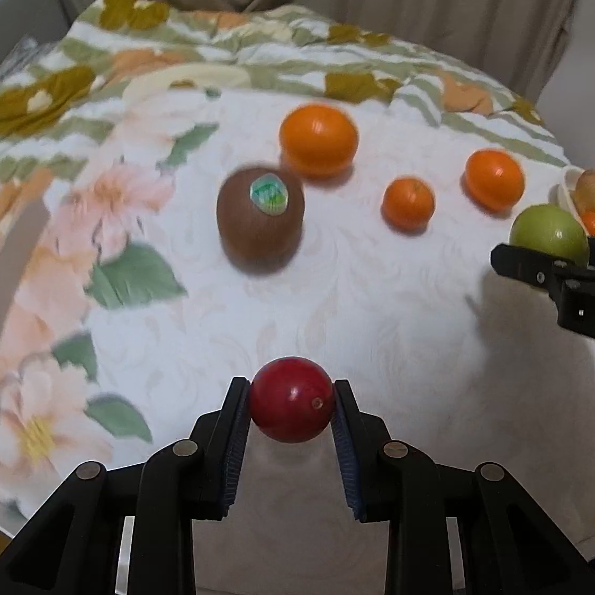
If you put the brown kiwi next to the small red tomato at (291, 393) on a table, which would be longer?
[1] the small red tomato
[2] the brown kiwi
2

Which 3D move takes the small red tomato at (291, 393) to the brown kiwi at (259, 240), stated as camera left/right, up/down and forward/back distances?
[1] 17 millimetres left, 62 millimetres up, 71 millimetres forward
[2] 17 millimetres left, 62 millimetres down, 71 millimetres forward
1

